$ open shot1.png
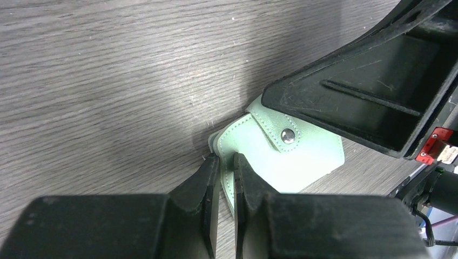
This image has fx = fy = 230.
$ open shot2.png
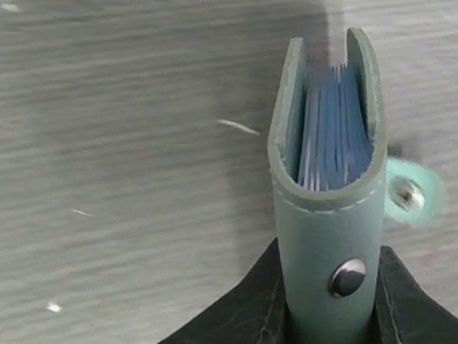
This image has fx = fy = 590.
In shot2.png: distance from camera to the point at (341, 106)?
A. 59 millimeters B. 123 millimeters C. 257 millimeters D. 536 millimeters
B.
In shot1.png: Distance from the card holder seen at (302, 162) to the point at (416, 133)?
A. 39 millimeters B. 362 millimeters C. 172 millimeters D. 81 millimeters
D.
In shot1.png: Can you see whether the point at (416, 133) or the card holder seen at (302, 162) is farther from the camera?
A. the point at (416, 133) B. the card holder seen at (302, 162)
B.
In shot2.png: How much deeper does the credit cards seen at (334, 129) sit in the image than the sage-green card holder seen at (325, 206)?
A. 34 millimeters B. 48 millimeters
A.
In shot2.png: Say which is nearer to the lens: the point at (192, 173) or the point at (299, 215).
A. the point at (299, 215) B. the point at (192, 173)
A.
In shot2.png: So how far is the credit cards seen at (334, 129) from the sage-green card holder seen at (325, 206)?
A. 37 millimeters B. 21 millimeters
A.
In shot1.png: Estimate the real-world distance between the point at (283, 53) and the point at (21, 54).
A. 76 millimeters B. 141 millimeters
B.
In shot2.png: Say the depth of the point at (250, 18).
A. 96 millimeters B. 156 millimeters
B.
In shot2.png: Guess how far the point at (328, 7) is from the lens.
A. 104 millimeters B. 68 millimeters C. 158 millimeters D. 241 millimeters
C.
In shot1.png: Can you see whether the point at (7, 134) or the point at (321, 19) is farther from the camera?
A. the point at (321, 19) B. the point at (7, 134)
A.
